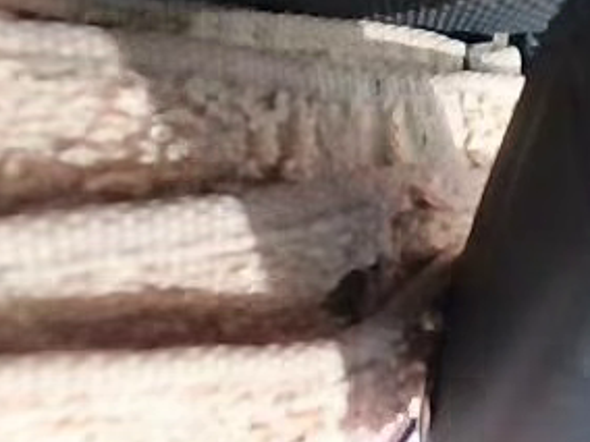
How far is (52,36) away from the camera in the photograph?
0.259ft

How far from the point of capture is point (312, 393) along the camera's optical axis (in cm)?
8.1

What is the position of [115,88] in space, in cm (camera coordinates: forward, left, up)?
(7.8, 2.1, 1.6)

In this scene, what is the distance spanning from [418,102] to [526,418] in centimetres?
4.3

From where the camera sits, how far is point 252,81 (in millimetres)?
77

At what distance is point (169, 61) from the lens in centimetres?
7.7

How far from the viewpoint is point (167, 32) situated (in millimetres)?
77

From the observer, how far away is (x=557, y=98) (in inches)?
2.43

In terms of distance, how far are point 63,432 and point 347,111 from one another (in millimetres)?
53

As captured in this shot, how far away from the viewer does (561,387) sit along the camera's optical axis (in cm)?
7.2

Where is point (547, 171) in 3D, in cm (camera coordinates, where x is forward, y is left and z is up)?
(6.3, -2.7, 0.5)

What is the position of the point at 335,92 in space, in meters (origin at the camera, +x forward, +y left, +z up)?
(0.079, -0.005, 0.016)

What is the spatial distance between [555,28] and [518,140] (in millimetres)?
13

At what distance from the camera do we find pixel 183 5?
0.250ft

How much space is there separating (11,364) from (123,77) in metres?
0.037

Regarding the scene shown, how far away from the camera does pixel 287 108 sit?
7.8 centimetres
